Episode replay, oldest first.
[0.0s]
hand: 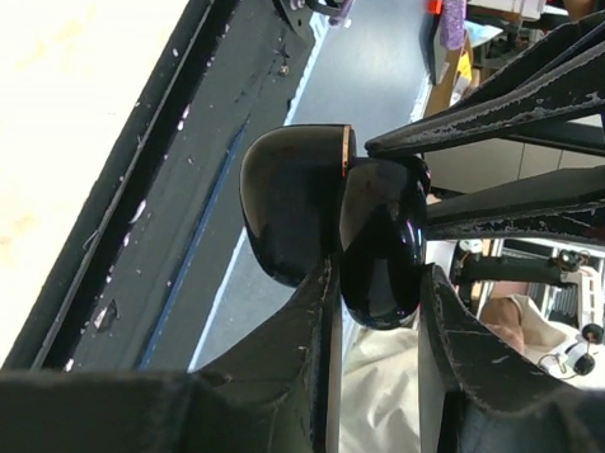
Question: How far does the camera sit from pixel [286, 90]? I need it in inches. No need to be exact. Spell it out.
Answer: eighteen inches

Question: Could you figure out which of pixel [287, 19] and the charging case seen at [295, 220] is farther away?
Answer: pixel [287, 19]

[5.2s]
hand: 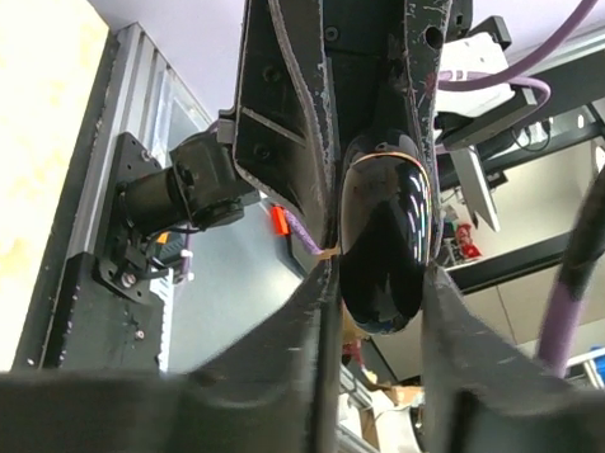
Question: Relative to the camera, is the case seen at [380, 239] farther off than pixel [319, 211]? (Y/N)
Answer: N

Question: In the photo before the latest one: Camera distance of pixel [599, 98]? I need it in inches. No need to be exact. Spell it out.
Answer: four inches

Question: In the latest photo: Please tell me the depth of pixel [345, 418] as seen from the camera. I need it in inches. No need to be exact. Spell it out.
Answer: thirty-nine inches

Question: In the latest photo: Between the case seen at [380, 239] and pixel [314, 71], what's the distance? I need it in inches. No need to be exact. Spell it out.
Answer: three inches

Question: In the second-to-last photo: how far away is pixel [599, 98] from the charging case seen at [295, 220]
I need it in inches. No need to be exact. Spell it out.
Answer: three inches

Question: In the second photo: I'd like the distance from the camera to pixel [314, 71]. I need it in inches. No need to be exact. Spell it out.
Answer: seven inches

